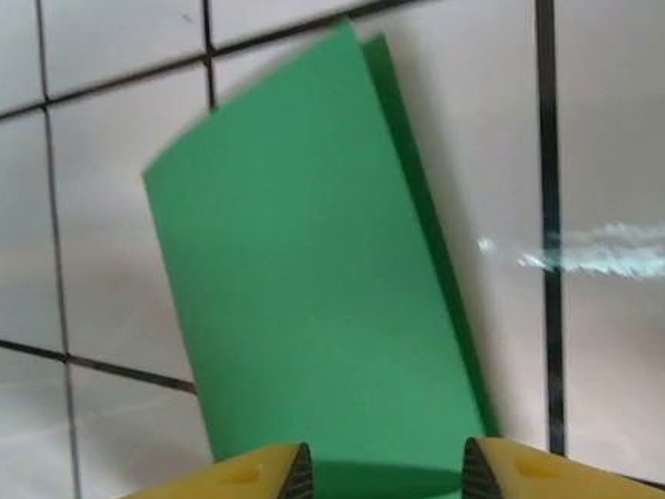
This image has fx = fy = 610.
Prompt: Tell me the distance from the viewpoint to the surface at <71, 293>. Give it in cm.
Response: Approx. 24 centimetres

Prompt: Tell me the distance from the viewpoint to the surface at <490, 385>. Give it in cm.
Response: Approx. 13 centimetres

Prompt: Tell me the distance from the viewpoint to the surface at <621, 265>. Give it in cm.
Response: Approx. 11 centimetres

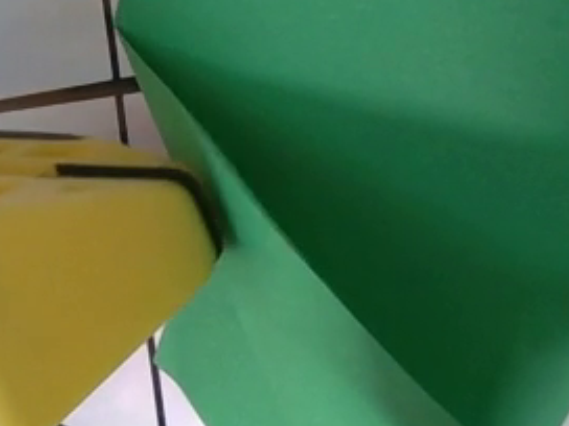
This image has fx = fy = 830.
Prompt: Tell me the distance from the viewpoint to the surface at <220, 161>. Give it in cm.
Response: Approx. 13 centimetres

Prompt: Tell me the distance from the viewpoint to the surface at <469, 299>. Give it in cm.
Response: Approx. 12 centimetres

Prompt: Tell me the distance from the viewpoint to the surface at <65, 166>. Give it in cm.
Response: Approx. 13 centimetres

